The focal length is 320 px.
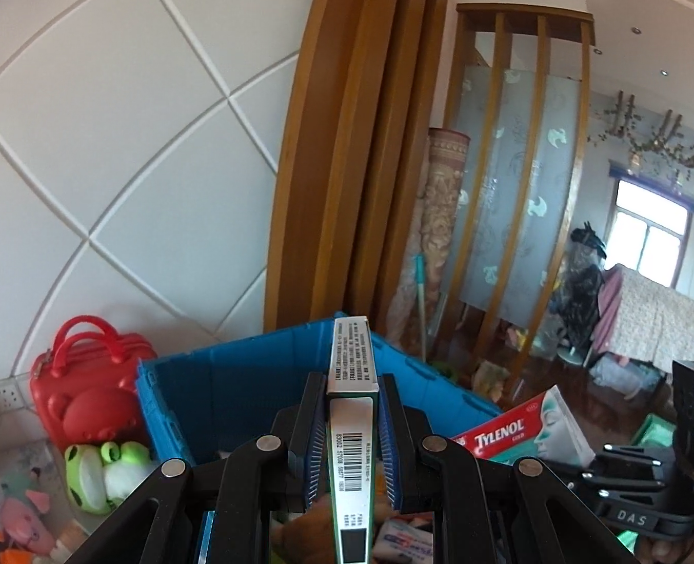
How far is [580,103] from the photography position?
0.932m

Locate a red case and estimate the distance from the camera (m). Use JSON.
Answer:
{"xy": [86, 385], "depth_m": 0.405}

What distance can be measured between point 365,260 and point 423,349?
0.566 meters

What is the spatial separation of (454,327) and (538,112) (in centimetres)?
114.7

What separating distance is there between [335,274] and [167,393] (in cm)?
53.1

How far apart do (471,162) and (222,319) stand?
1.209 m

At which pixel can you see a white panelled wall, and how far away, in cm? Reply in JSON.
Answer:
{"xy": [102, 155], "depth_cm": 44.2}

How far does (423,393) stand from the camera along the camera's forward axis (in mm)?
497

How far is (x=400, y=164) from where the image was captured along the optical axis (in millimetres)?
930

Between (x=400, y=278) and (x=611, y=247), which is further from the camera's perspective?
(x=611, y=247)

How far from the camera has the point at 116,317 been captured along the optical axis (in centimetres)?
56.5

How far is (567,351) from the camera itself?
3006mm

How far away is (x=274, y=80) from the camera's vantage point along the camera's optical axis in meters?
0.661

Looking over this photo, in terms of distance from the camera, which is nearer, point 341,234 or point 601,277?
point 341,234

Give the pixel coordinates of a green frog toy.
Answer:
(97, 472)

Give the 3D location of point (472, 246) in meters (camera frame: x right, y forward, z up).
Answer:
(0.593, 1.414, 0.175)

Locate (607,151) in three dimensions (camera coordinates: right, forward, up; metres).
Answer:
(3.128, 2.622, 1.648)

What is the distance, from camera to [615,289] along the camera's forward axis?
2447mm

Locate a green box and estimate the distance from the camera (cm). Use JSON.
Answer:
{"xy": [351, 452], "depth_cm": 9.8}

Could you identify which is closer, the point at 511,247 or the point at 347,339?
the point at 347,339

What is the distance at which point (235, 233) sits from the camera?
29.62 inches
